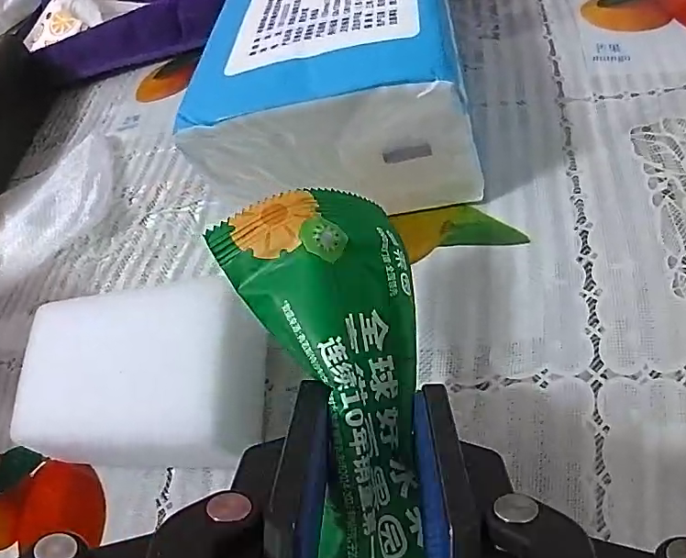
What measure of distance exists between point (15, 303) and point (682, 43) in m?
0.323

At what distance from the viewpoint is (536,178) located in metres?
0.183

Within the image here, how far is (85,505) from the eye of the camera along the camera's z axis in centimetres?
16.5

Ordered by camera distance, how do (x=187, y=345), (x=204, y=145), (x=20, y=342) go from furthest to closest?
1. (x=20, y=342)
2. (x=204, y=145)
3. (x=187, y=345)

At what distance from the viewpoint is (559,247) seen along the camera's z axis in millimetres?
165

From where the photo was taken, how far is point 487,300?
16.3 centimetres

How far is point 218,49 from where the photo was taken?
7.27 inches

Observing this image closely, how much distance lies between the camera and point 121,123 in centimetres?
29.4

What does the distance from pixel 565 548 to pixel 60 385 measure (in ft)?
0.481

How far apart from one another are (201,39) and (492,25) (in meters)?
0.167

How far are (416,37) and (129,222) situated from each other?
15.0 centimetres

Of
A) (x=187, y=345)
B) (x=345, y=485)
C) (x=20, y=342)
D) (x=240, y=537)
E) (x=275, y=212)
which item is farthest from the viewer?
(x=20, y=342)

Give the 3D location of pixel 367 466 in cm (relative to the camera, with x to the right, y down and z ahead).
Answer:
(0.4, 3.6, 10.4)

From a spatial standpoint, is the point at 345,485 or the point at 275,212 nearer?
the point at 345,485

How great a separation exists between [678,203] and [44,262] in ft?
0.866

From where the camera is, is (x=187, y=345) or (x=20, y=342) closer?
(x=187, y=345)

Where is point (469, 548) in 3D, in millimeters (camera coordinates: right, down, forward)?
(17, 37, 70)

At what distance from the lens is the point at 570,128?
19.0 centimetres

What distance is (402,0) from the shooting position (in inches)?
6.59

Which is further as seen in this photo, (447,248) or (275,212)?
(447,248)

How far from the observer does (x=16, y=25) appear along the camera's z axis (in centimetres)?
50.0

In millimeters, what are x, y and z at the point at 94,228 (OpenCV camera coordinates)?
(-115, -23, 243)

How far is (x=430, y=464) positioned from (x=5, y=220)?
0.286 m
